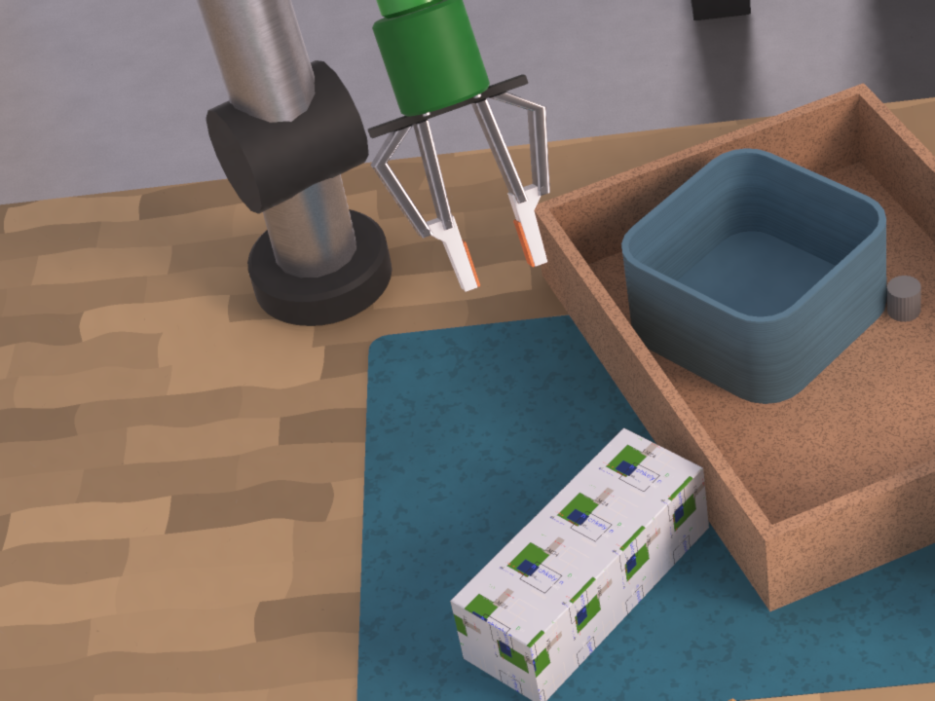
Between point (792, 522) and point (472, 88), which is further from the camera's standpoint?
point (792, 522)

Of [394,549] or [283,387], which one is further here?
[283,387]

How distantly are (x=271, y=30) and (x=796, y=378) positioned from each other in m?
0.47

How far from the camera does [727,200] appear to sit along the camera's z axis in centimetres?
171.0

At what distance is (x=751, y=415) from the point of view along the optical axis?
1593mm

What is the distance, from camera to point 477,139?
295.7 centimetres

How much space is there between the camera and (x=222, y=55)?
5.261ft

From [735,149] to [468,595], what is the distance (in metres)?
0.49

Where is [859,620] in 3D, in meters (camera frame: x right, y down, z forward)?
(0.268, 0.185, 1.445)

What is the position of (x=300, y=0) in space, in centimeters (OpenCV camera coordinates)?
(-25.8, -54.1, 326.8)

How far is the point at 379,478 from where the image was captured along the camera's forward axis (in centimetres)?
160.4

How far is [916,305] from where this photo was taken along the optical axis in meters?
1.63

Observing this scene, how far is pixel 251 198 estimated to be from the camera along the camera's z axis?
1659 mm

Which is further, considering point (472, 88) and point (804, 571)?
point (804, 571)

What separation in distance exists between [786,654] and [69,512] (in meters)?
0.56

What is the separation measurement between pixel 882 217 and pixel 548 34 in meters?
1.56

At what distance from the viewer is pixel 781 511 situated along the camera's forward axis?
4.990 ft
